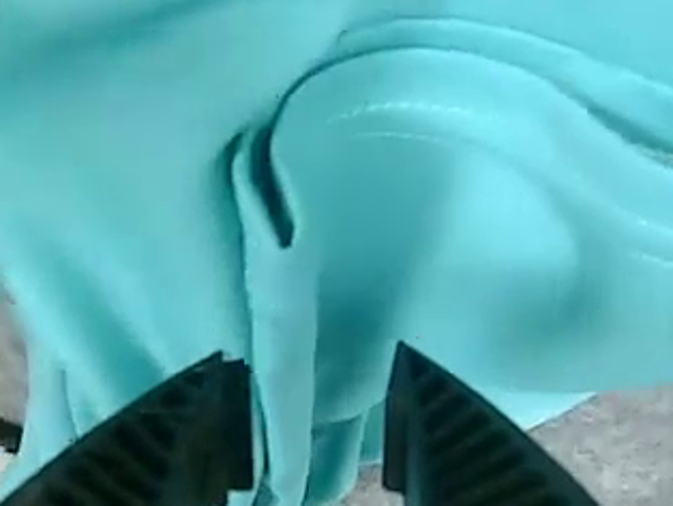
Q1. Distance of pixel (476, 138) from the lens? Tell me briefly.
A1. It's 14.3 cm away.

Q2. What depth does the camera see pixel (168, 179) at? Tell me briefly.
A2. 13.3 cm from the camera.

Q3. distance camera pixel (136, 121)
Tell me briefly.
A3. Roughly 12.9 cm.

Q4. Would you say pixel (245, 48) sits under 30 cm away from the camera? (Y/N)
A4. Y

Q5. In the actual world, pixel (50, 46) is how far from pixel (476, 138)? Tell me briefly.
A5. Looks like 6.1 cm.

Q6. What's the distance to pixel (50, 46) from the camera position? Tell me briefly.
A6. It's about 12.2 cm away.

